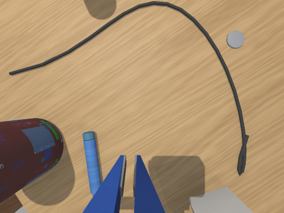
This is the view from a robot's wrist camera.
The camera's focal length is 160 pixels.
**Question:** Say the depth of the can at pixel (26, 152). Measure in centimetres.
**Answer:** About 14.7 cm.

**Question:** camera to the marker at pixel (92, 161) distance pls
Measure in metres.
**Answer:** About 0.200 m.

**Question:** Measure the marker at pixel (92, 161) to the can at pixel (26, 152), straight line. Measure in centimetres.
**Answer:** About 7.4 cm.

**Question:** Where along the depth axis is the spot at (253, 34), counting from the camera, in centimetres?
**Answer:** About 20.9 cm.

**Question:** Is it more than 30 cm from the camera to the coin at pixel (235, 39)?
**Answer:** No.

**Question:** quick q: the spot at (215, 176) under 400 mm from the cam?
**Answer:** Yes.

